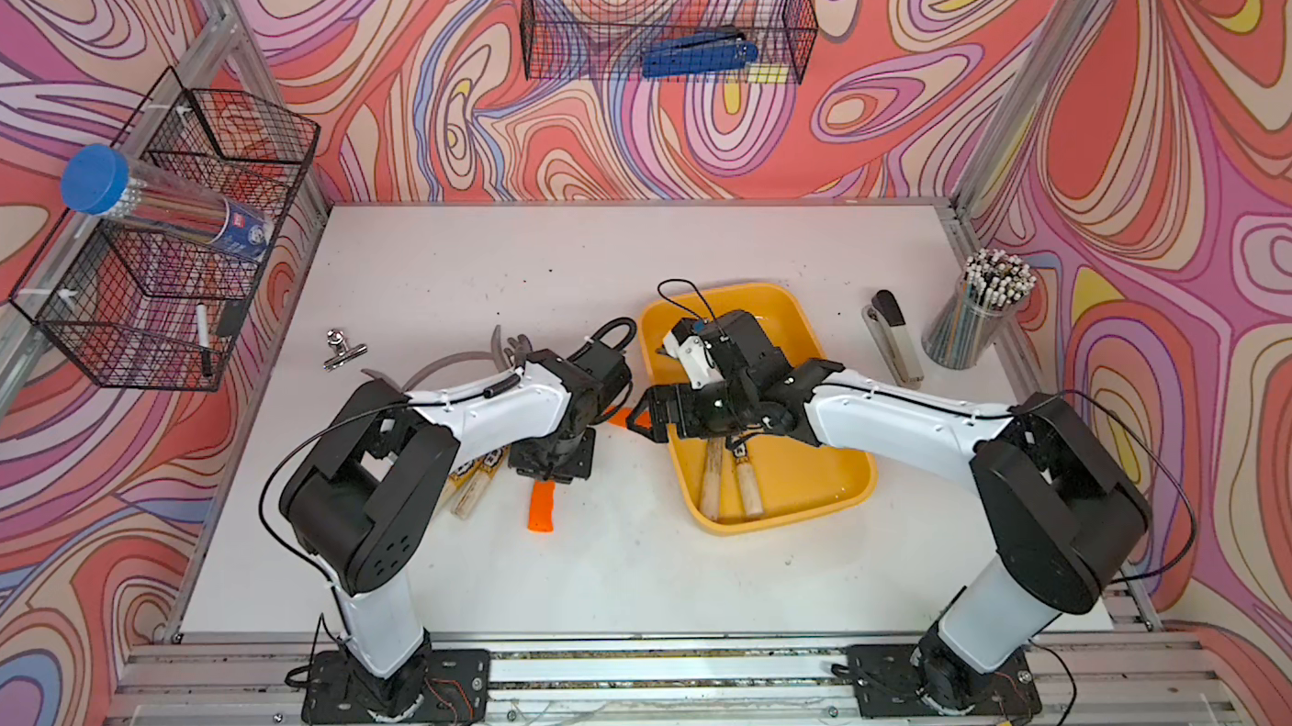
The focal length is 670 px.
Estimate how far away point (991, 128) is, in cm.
115.5
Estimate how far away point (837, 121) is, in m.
1.150
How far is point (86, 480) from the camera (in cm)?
72.3
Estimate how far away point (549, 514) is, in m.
0.871
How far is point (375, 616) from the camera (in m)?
0.564
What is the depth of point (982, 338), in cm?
96.7
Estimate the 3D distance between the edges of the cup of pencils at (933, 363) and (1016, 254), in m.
0.202
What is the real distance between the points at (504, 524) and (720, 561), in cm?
27.8
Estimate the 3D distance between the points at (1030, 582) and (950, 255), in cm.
77.2
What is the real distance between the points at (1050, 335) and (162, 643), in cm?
129.0
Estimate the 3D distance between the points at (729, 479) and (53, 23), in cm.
91.1
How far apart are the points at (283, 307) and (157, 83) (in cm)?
46.0
